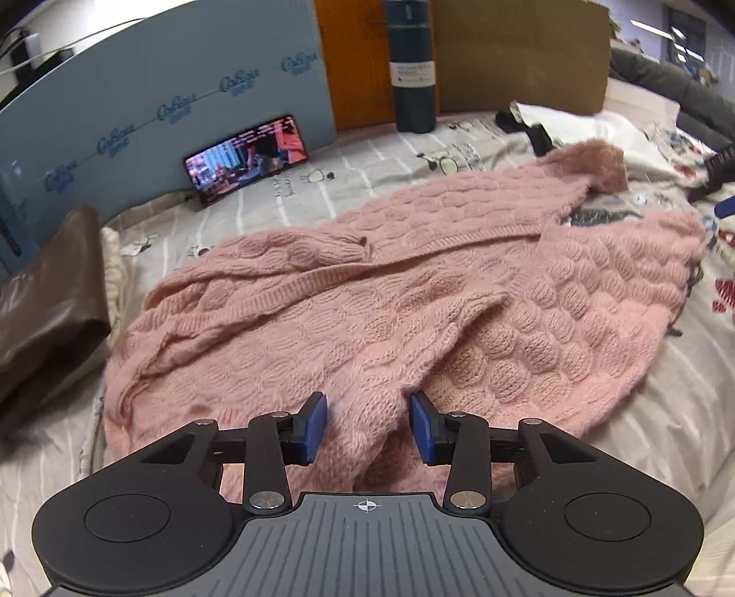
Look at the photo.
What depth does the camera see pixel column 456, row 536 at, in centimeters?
5.0 cm.
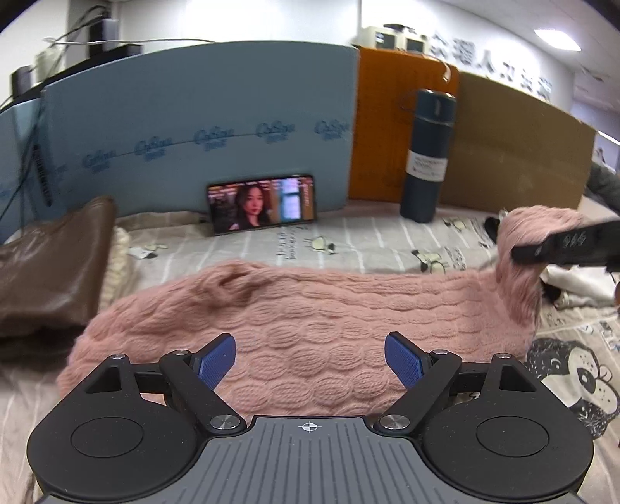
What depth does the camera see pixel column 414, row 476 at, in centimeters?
4.3 cm.
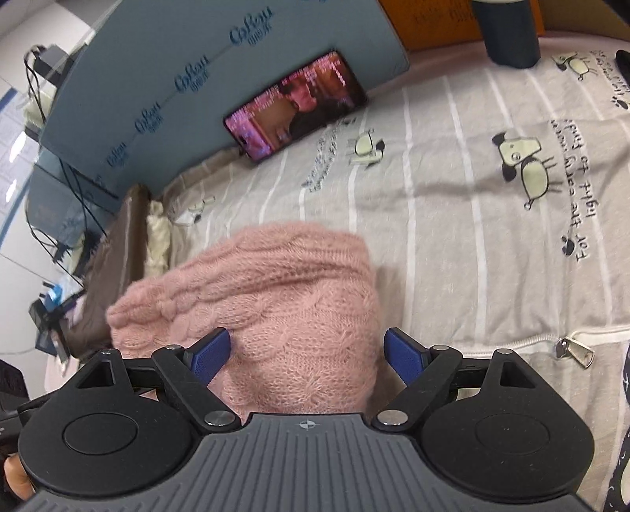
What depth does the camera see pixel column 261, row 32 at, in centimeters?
23.3 cm.
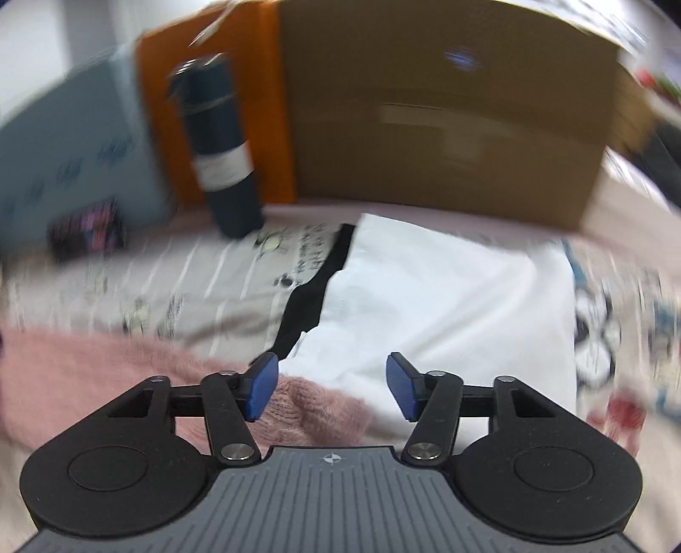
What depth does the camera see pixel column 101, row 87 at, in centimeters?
26.7 cm.
